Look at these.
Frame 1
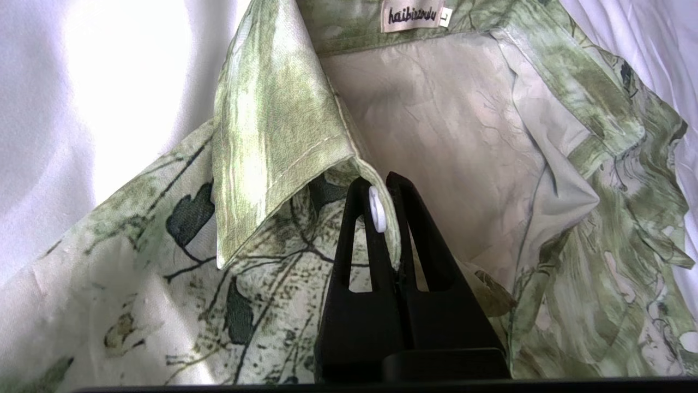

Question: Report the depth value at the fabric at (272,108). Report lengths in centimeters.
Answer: ~11.9 centimetres

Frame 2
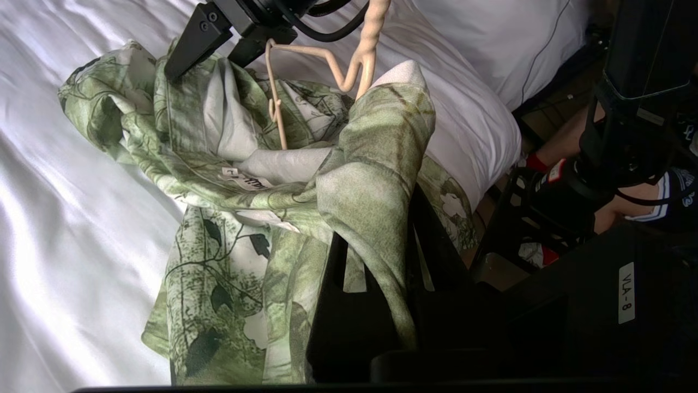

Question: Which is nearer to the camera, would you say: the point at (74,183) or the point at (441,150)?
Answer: The point at (74,183)

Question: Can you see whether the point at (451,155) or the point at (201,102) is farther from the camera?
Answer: The point at (451,155)

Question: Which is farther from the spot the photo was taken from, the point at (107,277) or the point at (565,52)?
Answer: The point at (565,52)

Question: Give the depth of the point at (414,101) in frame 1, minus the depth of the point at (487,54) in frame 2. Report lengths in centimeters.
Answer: -90.3 centimetres

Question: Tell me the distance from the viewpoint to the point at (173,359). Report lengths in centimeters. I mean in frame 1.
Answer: ~12.2 centimetres

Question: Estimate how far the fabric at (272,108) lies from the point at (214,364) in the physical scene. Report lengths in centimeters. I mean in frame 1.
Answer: ~9.4 centimetres

